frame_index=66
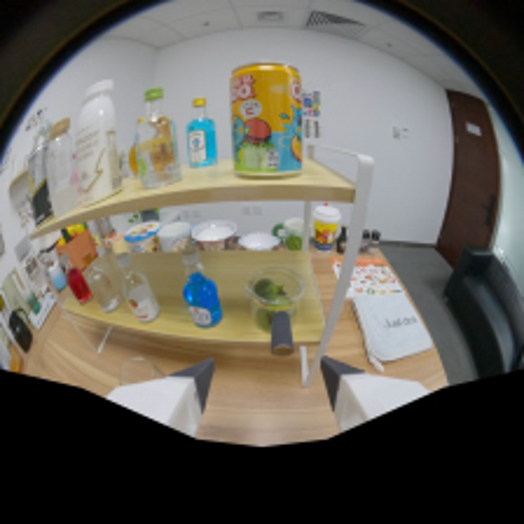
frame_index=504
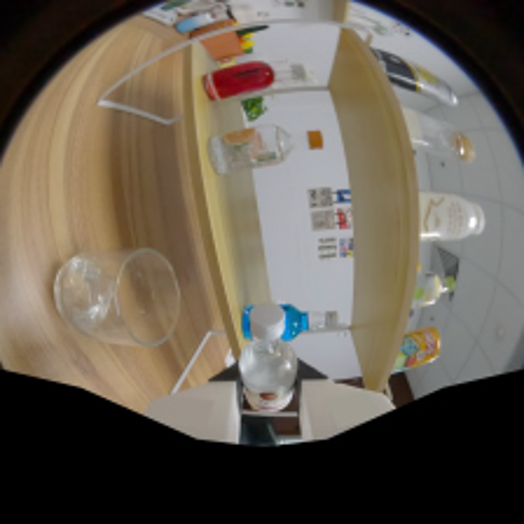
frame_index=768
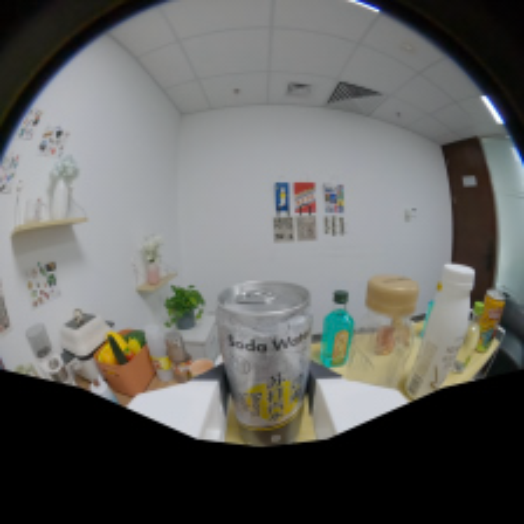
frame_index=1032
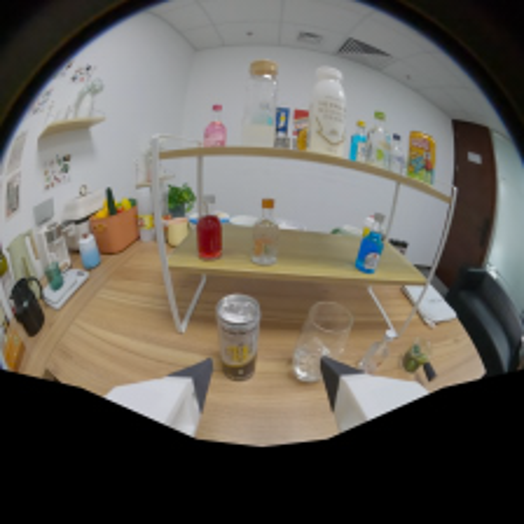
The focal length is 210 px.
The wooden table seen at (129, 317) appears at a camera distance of 0.383 meters.
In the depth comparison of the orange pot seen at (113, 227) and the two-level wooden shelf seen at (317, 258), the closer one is the two-level wooden shelf.
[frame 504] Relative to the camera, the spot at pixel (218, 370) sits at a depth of 0.470 meters.
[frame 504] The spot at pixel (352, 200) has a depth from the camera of 0.305 meters.
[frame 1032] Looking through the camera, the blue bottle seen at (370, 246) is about 0.290 meters away.
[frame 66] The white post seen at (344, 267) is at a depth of 0.154 meters.
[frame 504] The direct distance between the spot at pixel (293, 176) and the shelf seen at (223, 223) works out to 1.832 meters.
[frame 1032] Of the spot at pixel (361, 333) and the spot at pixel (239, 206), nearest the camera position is the spot at pixel (361, 333).
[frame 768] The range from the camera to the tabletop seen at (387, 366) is 0.110 meters.
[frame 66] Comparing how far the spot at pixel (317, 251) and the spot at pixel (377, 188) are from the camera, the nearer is the spot at pixel (317, 251).
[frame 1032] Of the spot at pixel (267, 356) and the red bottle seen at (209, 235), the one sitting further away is the spot at pixel (267, 356).
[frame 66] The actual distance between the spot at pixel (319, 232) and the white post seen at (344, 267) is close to 0.492 meters.
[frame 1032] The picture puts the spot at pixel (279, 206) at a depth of 2.068 meters.
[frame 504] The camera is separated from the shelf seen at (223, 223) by 0.181 meters.
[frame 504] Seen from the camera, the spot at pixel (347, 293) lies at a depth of 2.103 meters.
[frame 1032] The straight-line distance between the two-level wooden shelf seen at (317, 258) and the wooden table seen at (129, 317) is 0.418 meters.
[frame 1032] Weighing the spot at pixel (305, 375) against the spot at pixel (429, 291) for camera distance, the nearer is the spot at pixel (305, 375).
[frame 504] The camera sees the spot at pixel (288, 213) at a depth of 1.929 meters.
